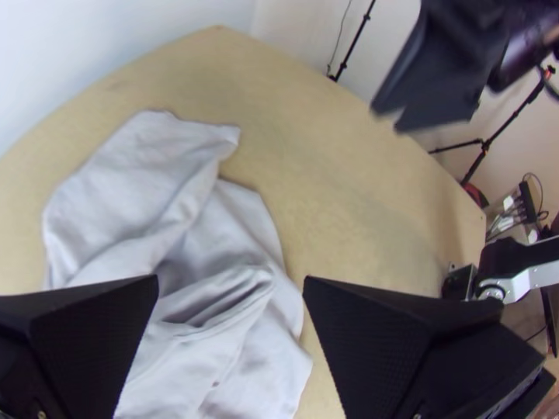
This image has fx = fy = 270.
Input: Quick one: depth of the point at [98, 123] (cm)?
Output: Roughly 30.4 centimeters from the viewpoint.
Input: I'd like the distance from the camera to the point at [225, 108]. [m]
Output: Roughly 0.378 meters.
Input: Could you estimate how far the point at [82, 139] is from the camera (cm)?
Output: Its depth is about 28.7 centimeters.
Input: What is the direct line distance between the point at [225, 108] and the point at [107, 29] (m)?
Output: Best guess: 0.270 meters.
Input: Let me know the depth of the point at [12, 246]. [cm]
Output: Roughly 19.6 centimeters.
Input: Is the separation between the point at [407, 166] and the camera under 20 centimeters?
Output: no
